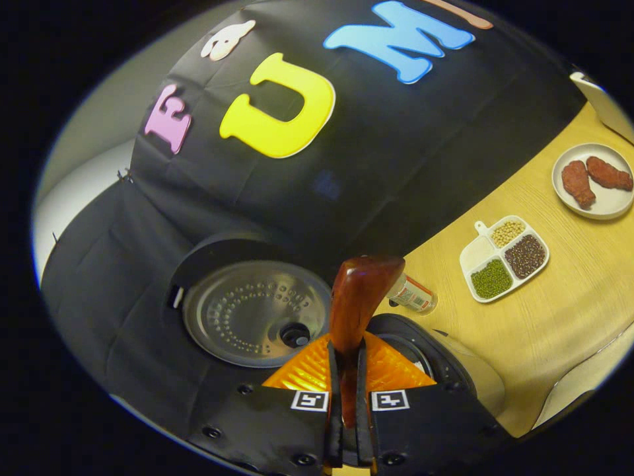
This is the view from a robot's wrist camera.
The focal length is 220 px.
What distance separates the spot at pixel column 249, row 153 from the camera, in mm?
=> around 568 millimetres
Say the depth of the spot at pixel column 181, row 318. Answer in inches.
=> around 7.5 inches
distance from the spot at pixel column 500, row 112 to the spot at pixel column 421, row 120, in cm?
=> around 23.1 centimetres
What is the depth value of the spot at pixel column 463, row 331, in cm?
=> around 26.9 centimetres
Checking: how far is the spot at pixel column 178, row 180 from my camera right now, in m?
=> around 0.698 metres
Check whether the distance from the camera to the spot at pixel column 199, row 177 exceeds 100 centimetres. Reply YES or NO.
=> NO
